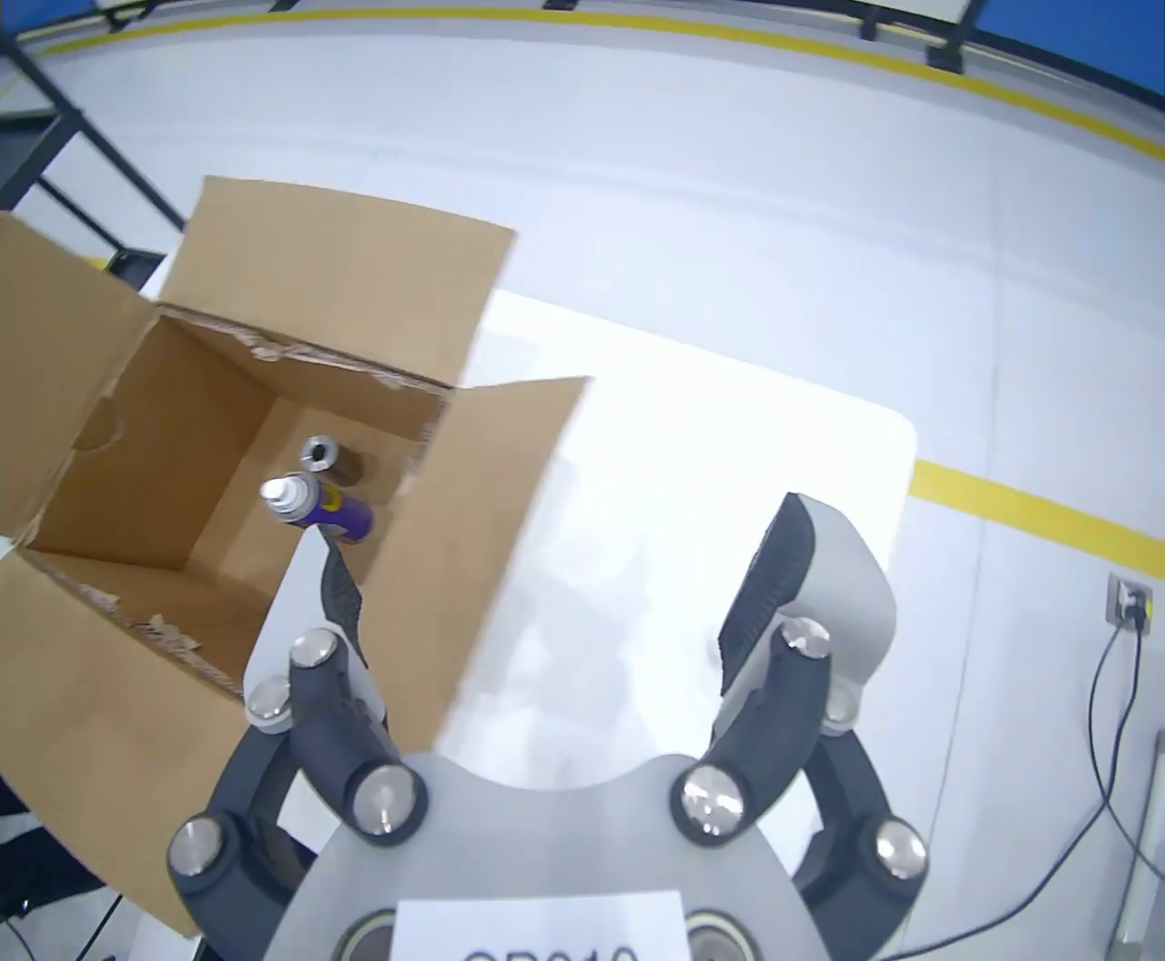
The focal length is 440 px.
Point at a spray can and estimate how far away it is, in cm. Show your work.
Pixel: (297, 499)
Endpoints: (260, 486), (372, 521)
Size in the image = sqrt((372 - 260)**2 + (521 - 486)**2) = 117 px
Actual size ~ 10.3 cm
Depth = focal length * actual size / size in the image = 440 * 10.3 / 117 = 38.7 cm
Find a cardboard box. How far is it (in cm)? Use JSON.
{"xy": [305, 311], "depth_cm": 32.5}
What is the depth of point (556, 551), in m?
0.420
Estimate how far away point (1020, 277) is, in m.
1.126
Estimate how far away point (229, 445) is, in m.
0.468
